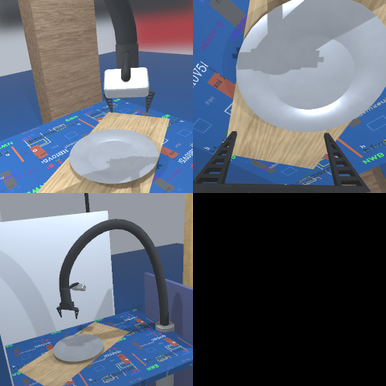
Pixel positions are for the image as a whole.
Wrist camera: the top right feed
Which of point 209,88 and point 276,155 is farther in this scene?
point 276,155

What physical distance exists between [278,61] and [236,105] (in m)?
0.114

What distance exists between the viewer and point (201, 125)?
0.322 metres

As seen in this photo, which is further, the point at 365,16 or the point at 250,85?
the point at 250,85

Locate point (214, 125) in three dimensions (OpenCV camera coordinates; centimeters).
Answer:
(-14.5, 5.7, 32.3)

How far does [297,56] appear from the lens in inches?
9.32

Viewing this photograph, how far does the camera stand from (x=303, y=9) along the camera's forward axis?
0.634ft

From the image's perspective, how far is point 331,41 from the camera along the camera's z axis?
22.6 centimetres

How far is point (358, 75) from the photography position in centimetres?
25.5

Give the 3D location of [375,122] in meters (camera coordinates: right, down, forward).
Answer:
(0.162, 0.050, 0.328)

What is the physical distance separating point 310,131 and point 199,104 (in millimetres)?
202

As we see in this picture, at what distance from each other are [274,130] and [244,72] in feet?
0.468

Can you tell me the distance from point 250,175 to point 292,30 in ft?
5.860

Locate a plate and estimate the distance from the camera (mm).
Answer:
(314, 64), 245 mm

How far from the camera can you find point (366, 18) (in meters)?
0.201

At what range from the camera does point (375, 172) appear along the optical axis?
130.3 cm

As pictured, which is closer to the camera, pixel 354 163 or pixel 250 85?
pixel 250 85

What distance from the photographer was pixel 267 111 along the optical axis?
0.287 meters
